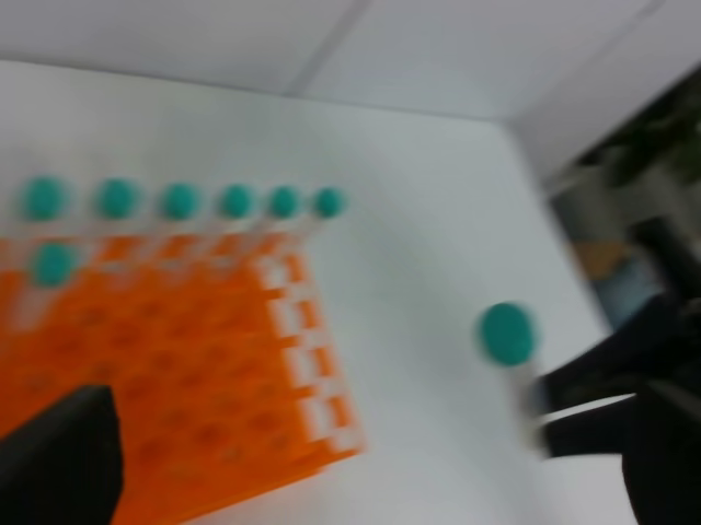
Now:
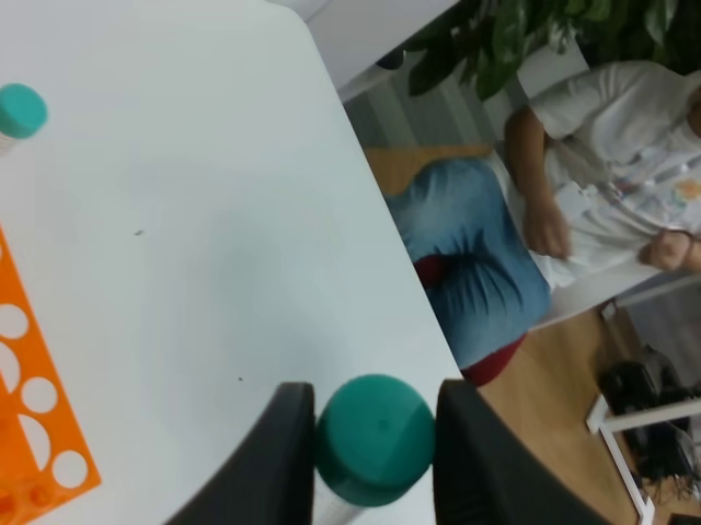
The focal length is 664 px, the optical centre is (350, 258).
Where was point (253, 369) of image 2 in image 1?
[468, 404]
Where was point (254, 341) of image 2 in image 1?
[467, 384]
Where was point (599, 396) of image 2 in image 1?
out of view
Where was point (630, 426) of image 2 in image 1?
out of view
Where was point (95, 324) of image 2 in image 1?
[358, 358]
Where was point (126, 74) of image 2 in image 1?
[371, 193]
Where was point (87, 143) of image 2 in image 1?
[348, 240]
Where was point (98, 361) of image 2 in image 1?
[360, 383]
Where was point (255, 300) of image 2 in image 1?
[467, 353]
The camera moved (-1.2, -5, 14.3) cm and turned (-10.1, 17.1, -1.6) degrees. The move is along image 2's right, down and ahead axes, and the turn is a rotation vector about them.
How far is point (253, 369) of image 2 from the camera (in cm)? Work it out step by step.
Same point in image 1: (468, 404)
Lens distortion: small
With the camera's turn undone = (468, 404) rotated by (10.1, -17.1, 1.6) degrees = (265, 284)
Disparity in y = 284 - 369 = -85 px
Pixels from centre = 284 - 258 = 26 px
Depth = (focal length * move down - pixels from centre * move ahead) / disparity = (664 * (-5) - 26 * 14.3) / (-85) = (-3320 - 371.8) / (-85) = -3691.8 / (-85) = 43.4 cm
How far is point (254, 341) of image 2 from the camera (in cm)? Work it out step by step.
Same point in image 1: (467, 384)
Lens distortion: small
With the camera's turn undone = (467, 384) rotated by (10.1, -17.1, 1.6) degrees = (265, 265)
Disparity in y = 265 - 341 = -76 px
Pixels from centre = 265 - 258 = 7 px
Depth = (focal length * move down - pixels from centre * move ahead) / disparity = (664 * (-5) - 7 * 14.3) / (-76) = (-3320 - 100.1) / (-76) = -3420.1 / (-76) = 45.0 cm
